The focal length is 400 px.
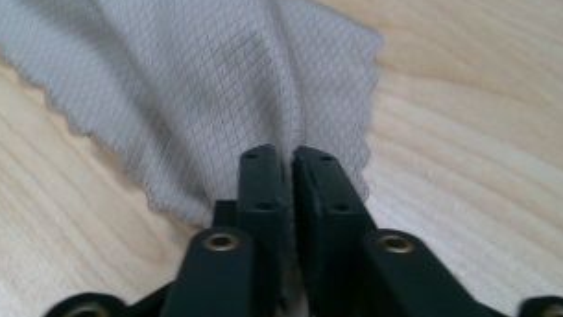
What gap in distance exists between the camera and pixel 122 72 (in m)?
0.134

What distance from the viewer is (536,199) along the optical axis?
145 mm

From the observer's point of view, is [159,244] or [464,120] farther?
[464,120]

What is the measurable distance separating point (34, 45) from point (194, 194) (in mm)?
86

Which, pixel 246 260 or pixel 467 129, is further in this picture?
pixel 467 129

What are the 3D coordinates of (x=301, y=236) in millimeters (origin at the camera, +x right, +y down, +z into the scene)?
(5, 18, 93)

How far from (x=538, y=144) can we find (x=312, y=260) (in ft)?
0.385

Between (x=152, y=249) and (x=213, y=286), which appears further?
(x=152, y=249)

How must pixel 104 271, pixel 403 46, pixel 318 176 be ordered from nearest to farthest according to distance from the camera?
pixel 318 176, pixel 104 271, pixel 403 46

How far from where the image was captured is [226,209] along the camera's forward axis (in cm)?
9.0

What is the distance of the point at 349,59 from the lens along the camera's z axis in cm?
15.4

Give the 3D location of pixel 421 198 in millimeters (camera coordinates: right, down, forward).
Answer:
(47, 14, 139)

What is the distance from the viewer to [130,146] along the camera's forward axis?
11.9 cm

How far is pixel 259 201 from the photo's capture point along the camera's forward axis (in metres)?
0.081

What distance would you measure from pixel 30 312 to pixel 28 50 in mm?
89

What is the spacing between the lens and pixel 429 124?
0.501 ft

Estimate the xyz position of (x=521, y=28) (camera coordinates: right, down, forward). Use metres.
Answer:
(0.103, -0.056, 0.182)

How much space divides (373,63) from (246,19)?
60mm

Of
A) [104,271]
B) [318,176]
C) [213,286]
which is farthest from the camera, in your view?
[104,271]

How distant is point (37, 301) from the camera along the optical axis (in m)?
0.109

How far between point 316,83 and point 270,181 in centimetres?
6.5

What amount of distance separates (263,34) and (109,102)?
55 mm

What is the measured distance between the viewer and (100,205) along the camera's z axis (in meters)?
0.123
